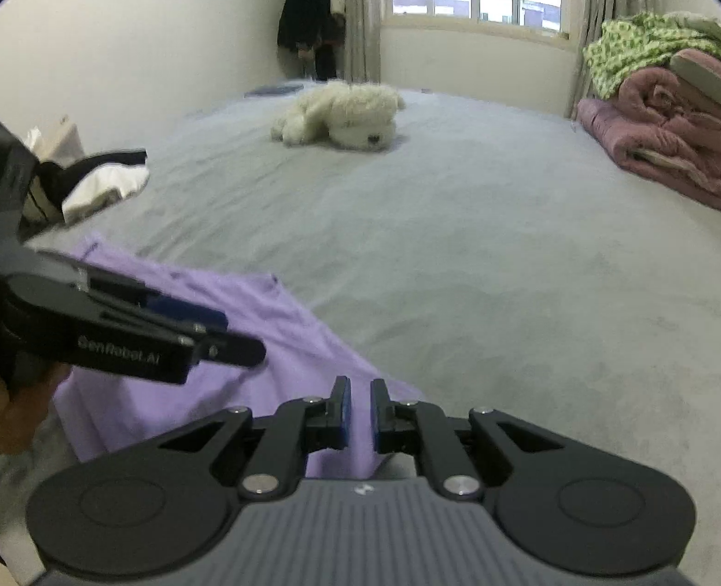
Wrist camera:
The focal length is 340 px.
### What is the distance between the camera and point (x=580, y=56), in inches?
54.4

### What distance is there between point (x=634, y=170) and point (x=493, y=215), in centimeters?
57.0

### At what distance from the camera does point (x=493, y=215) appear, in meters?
0.349

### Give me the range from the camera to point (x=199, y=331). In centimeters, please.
14.3

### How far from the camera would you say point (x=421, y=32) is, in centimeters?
188.8

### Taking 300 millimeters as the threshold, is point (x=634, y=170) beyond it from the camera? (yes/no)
Yes.

